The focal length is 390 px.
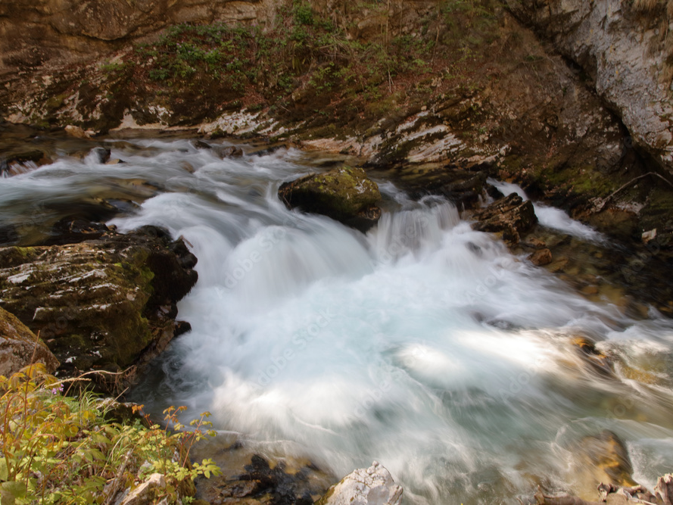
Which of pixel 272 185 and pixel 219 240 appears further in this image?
pixel 272 185

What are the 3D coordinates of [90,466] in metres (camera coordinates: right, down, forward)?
(-1.27, 1.10, 1.99)

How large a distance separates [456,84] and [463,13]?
2.95 m

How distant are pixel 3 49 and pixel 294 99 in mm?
8948

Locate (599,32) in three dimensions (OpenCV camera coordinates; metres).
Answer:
(6.07, -5.08, 9.18)

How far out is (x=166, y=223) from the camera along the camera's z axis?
6.38 m

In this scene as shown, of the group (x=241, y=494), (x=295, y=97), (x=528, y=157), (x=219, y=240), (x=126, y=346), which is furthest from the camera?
(x=295, y=97)

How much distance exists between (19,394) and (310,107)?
12058mm

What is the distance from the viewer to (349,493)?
253cm

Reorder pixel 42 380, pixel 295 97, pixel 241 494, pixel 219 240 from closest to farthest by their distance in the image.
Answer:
1. pixel 42 380
2. pixel 241 494
3. pixel 219 240
4. pixel 295 97

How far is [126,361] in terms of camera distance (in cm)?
418

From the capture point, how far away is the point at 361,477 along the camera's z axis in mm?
2608

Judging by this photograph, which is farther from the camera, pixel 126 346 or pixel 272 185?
pixel 272 185

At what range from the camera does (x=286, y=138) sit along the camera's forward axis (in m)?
12.2

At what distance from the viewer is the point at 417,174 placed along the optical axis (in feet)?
32.9

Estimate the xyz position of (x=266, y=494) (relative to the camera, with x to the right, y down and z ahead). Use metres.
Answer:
(-0.57, 1.95, 3.13)

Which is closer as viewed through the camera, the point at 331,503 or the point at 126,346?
the point at 331,503

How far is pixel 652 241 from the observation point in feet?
27.5

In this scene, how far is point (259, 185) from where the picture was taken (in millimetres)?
9217

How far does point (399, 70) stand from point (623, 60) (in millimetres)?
6160

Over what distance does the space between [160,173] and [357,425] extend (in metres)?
7.38

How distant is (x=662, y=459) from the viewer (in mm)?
3699

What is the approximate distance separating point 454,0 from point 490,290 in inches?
396
